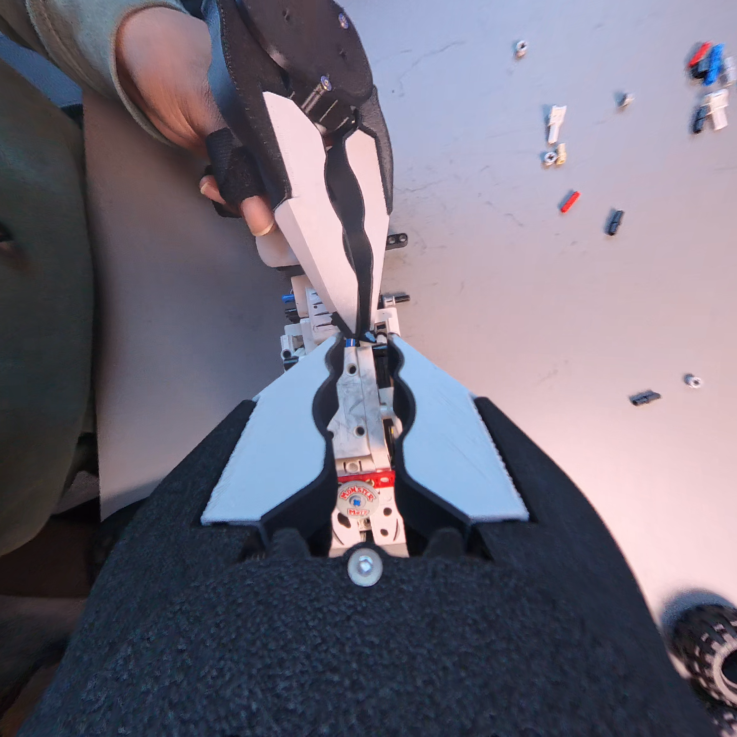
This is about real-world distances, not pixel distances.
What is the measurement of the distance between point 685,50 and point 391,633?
1.234 feet

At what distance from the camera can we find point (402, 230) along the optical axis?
23.9 centimetres

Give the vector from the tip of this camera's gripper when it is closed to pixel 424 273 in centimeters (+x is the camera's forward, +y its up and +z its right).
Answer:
(8.5, 5.8, 4.3)

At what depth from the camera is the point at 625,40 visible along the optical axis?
8.58 inches

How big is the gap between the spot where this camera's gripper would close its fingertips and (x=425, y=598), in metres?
0.12

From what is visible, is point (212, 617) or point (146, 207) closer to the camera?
point (212, 617)

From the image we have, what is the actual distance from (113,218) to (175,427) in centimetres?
18.8

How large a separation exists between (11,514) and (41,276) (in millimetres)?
168

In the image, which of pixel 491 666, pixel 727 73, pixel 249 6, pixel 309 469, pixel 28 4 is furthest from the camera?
pixel 727 73

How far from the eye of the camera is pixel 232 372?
257 millimetres

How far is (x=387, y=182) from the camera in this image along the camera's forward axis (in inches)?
6.57

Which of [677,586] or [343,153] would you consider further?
[677,586]

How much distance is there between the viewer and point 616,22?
0.22m

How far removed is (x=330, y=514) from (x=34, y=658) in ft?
5.83

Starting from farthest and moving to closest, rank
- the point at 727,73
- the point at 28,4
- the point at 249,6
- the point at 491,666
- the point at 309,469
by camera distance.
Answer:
the point at 727,73, the point at 28,4, the point at 249,6, the point at 309,469, the point at 491,666

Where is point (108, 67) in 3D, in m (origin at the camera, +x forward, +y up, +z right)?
(0.160, 0.156, -0.135)

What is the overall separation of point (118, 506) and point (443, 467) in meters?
0.32

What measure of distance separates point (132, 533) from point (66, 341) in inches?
9.75

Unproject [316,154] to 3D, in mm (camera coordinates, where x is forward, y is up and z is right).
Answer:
(135, 93, -23)

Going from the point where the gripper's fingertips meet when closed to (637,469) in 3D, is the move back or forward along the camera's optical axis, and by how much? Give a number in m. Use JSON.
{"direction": "forward", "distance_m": 0.068}

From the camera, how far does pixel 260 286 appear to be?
0.828 feet

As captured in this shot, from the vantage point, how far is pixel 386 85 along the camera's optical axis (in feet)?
0.78

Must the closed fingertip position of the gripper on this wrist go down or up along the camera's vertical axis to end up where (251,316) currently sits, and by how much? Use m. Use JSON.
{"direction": "up", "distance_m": 0.028}

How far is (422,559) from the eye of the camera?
5.4cm

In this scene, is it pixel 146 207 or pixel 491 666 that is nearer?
pixel 491 666

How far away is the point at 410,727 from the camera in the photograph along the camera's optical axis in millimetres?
37

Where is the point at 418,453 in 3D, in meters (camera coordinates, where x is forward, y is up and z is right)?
(0.077, -0.021, 0.013)
